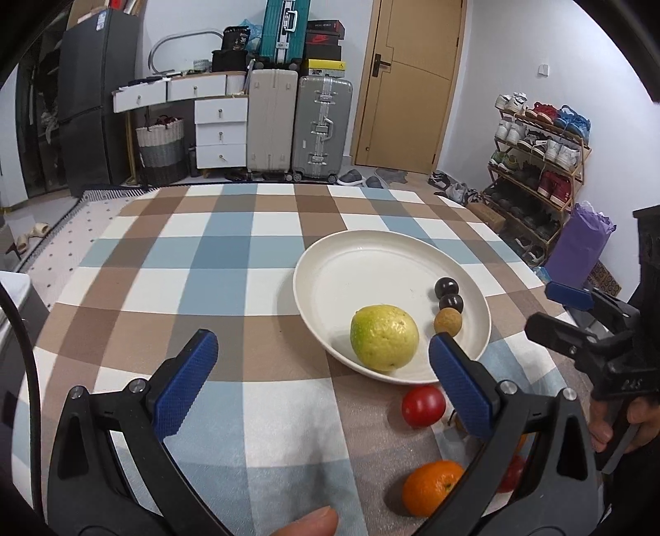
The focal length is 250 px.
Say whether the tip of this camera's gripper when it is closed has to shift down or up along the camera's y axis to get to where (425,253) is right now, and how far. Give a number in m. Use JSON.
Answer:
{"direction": "up", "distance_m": 0.042}

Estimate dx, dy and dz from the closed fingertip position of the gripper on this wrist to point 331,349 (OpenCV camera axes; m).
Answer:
(0.006, 0.039, 0.067)

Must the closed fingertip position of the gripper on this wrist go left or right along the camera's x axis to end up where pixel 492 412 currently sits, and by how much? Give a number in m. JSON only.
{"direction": "right", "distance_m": 0.052}

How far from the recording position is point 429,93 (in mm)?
2243

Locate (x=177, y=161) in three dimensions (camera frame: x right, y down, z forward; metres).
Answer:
(-1.162, -0.774, 1.673)

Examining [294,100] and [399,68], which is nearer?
[294,100]

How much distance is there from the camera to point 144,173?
1.64 meters

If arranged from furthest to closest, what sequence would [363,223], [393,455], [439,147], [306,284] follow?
[439,147], [363,223], [306,284], [393,455]

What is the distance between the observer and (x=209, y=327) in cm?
23.2

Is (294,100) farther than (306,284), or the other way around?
(294,100)

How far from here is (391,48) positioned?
1.87 m

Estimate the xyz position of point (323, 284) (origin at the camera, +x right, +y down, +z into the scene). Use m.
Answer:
(0.000, 0.030, 0.293)

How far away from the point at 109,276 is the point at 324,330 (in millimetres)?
295

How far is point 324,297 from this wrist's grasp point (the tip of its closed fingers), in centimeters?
14.4

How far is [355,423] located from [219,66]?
6.714ft

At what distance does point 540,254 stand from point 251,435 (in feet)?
6.50

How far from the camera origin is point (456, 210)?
0.58m

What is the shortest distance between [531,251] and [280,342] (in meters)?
1.93

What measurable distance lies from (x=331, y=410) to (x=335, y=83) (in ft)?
6.49

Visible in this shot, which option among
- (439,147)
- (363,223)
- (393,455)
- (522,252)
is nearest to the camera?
(393,455)

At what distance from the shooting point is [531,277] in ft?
1.25

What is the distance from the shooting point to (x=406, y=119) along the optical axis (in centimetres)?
244.5

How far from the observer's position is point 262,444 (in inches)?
5.92

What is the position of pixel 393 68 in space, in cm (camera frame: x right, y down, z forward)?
(73.2, -199.0, 202.8)

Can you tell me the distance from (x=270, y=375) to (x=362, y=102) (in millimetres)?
2729

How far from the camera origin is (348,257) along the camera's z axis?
34.0 centimetres

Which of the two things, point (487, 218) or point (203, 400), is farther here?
point (487, 218)
